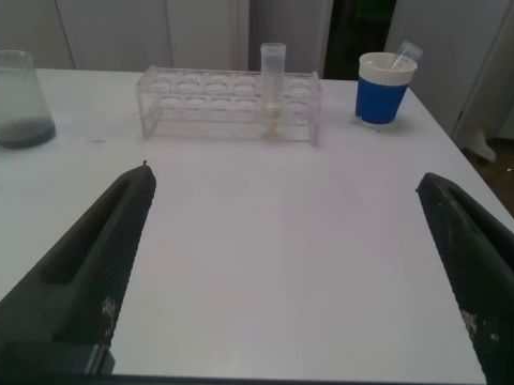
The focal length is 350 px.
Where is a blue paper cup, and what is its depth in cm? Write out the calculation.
Position in the image: (382, 83)
Edges: (382, 123), (389, 53)
Span in the image = √((389 − 382)² + (123 − 53)²) = 70 px
Actual span ≈ 10.2 cm
Distance from the camera = focal length × actual span / span in the image = 350 × 10.2 / 70 = 51.0 cm
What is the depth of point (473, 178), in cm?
42.4
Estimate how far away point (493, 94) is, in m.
1.570
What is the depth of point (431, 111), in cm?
158.0
